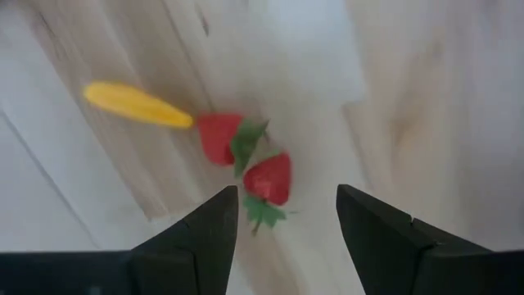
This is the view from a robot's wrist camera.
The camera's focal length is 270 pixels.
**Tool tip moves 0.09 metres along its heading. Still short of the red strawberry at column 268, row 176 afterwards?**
Nope.

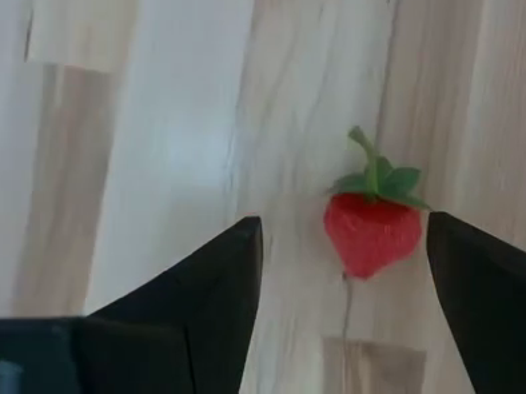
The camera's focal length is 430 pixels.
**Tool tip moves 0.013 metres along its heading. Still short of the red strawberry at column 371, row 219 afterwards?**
Yep.

